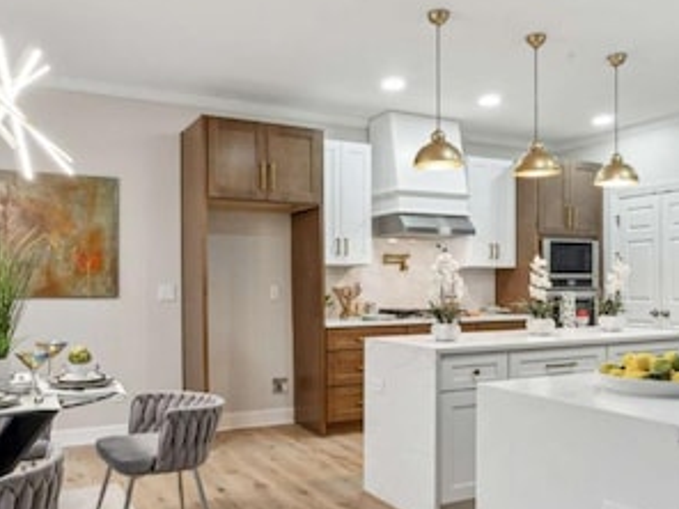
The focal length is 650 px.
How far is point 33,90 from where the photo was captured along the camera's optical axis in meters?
4.88

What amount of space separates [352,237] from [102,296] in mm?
2158

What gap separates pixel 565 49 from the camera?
4.44 meters

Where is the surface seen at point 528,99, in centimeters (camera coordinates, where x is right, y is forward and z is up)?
(159, 559, 128)

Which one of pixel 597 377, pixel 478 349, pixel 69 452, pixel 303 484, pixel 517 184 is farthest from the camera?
pixel 517 184

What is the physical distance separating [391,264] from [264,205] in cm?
156

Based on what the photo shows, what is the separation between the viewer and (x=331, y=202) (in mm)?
5730

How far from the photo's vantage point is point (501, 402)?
1909mm

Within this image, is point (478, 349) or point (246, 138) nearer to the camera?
point (478, 349)

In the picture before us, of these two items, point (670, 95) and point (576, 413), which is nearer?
point (576, 413)

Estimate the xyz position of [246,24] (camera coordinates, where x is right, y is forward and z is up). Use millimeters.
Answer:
(-548, 3993, 1348)

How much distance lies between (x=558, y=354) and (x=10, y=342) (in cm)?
272

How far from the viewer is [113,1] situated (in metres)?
3.68

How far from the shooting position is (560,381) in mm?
2053

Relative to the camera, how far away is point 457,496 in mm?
3224

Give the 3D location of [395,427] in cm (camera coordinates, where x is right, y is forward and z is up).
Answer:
(31, 349, -95)

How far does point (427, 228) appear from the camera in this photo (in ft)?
18.9

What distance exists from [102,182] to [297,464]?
2573 millimetres

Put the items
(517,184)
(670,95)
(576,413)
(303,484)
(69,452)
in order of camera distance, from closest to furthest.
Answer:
(576,413)
(303,484)
(69,452)
(670,95)
(517,184)

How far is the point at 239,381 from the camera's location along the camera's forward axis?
219 inches

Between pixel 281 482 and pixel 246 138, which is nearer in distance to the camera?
pixel 281 482

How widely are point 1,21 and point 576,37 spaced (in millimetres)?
3481

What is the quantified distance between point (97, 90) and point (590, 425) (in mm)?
4565
